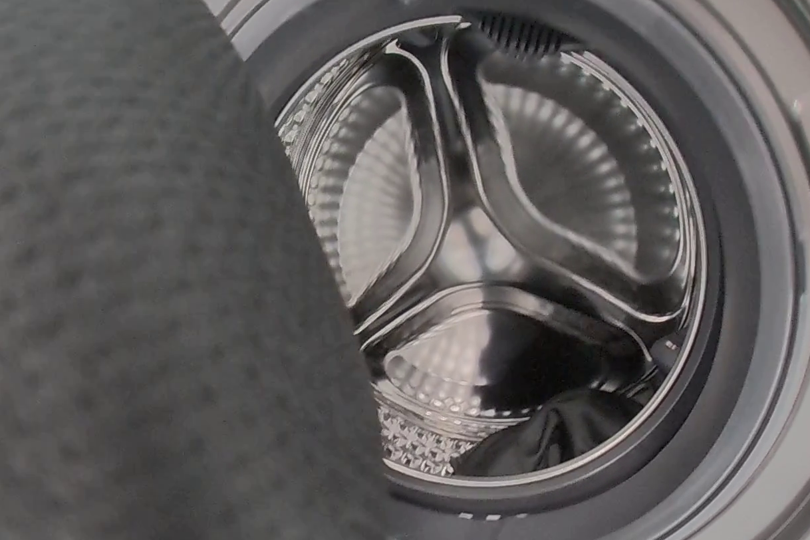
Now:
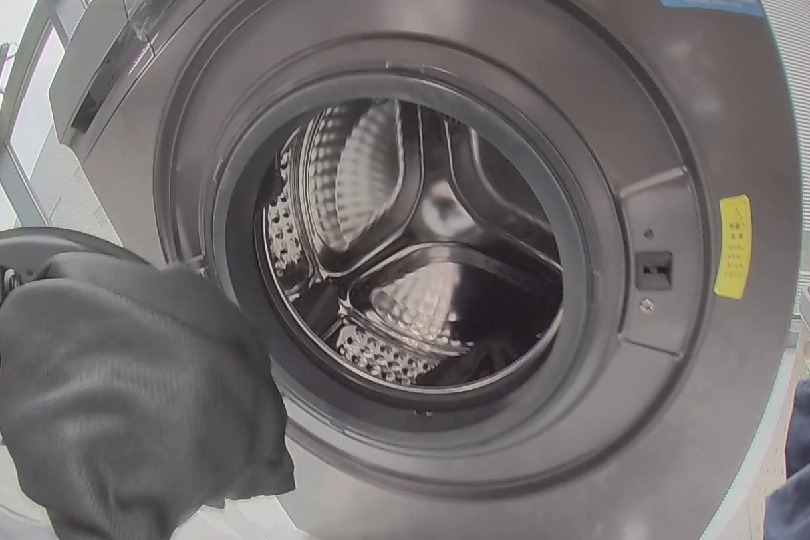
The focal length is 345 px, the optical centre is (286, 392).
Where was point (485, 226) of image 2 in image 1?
[527, 256]
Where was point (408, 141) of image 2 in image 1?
[427, 164]
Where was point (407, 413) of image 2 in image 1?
[458, 521]
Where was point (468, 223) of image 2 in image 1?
[506, 256]
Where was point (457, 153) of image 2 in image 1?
[486, 170]
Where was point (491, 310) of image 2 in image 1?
[538, 367]
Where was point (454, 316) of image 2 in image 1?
[491, 380]
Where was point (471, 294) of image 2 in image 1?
[513, 349]
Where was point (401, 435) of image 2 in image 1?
out of view
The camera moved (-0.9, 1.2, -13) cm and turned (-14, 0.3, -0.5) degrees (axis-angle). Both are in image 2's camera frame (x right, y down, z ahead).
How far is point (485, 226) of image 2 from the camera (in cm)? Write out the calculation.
Same point in image 1: (527, 256)
Lens distortion: too large to triangulate
Estimated depth ≈ 39.1 cm
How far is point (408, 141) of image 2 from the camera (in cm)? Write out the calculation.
Same point in image 1: (427, 164)
Lens distortion: too large to triangulate
Estimated depth ≈ 38.0 cm
